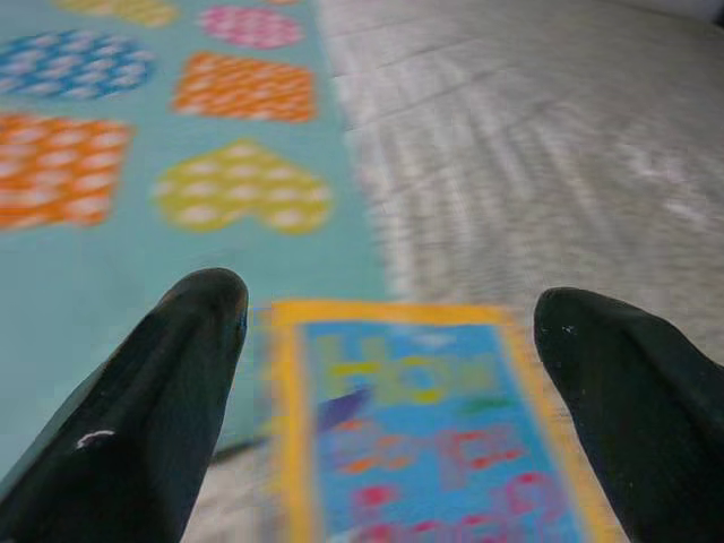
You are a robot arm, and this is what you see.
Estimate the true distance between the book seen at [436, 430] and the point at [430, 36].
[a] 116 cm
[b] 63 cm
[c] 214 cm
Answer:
[b]
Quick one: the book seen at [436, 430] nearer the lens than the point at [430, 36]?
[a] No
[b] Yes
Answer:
[b]
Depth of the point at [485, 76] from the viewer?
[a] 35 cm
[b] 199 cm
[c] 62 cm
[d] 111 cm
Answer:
[c]
